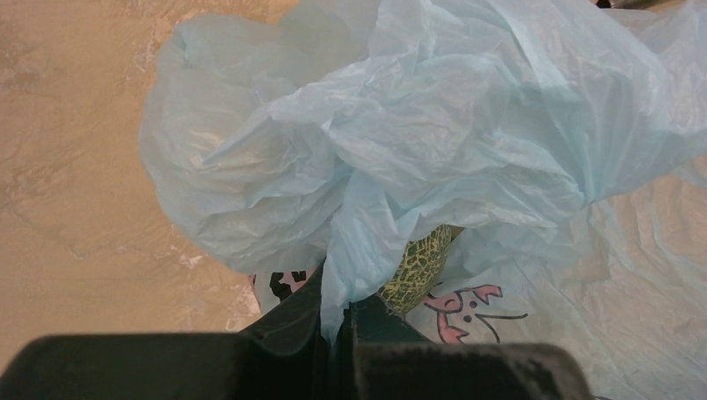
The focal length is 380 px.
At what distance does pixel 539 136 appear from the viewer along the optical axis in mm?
102

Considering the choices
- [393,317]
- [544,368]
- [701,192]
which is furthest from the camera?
[701,192]

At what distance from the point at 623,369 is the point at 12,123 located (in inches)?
20.35

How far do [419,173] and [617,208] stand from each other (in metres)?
0.260

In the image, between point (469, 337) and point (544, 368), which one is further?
point (469, 337)

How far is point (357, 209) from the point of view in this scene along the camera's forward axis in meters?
0.102

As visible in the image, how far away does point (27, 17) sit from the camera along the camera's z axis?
298 mm

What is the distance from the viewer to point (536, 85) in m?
0.095

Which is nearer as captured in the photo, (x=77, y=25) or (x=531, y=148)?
(x=531, y=148)

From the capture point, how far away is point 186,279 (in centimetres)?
30.1

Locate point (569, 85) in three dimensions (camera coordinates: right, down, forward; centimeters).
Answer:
(5.7, -3.0, 9.7)

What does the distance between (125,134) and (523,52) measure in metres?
0.303

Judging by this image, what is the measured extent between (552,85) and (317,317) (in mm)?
83

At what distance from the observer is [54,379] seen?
32 mm

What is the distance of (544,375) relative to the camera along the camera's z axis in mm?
31

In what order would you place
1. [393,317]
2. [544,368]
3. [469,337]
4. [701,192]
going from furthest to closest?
[701,192] > [469,337] > [393,317] > [544,368]

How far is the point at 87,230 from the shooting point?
0.984ft

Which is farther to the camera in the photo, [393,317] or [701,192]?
[701,192]

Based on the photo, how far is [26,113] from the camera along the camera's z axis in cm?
29.9

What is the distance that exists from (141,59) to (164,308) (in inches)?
7.81

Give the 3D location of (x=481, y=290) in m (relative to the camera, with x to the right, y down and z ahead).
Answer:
(0.093, 0.065, 0.268)

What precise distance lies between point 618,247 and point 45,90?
0.462m

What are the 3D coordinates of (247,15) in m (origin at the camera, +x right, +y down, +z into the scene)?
(-0.084, -0.147, 0.300)
